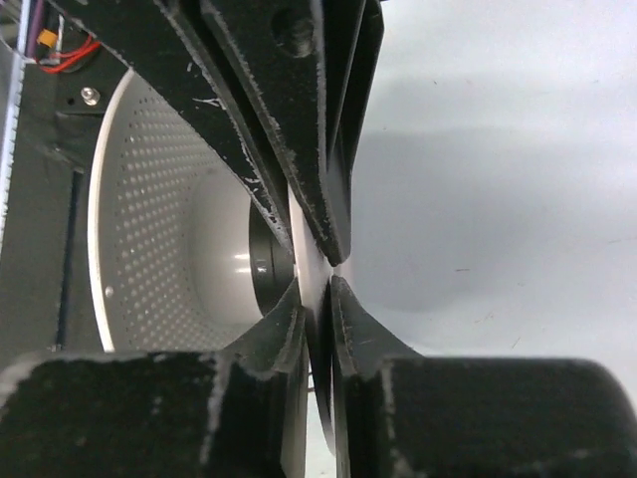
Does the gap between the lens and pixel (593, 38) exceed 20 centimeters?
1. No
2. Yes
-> 2. Yes
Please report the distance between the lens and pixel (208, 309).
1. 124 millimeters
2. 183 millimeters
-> 2. 183 millimeters
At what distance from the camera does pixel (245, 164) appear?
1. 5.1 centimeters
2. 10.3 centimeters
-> 2. 10.3 centimeters
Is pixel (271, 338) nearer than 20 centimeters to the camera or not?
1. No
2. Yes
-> 2. Yes
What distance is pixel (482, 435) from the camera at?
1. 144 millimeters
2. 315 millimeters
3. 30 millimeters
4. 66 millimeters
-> 3. 30 millimeters
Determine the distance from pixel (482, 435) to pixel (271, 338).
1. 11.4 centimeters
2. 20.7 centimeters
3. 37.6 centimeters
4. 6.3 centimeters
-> 4. 6.3 centimeters
